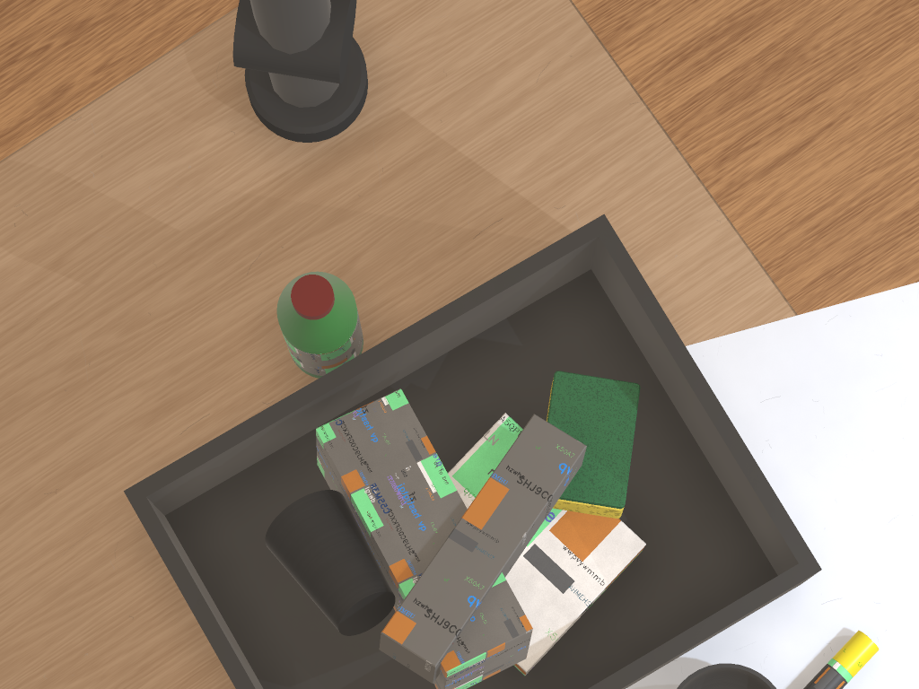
> dist the box at [482, 546] to the sponge at [603, 434], in centimetres? Roughly is fine. Use a full sentence.
Taking depth into account, the box at [482, 546] and the sponge at [603, 434] are 14 centimeters apart.
> Tell me how far into the scene the bottle at [319, 322] sits, measured from the camera. In centimetres, please. Roughly is fine. Use a full sentence.
The depth at the bottle at [319, 322] is 187 centimeters.
> how far is the surface at [416, 135] from the bottle at [319, 322] in real life
In centimetres, please. Roughly is fine. Use a full sentence.
The actual distance between the bottle at [319, 322] and the surface at [416, 135] is close to 25 centimeters.
> The sponge at [603, 434] is less than 500 centimeters from camera, true? True or false?
true
> Is distance camera to the box at [482, 546] smaller than 91 centimeters? True or false?
false
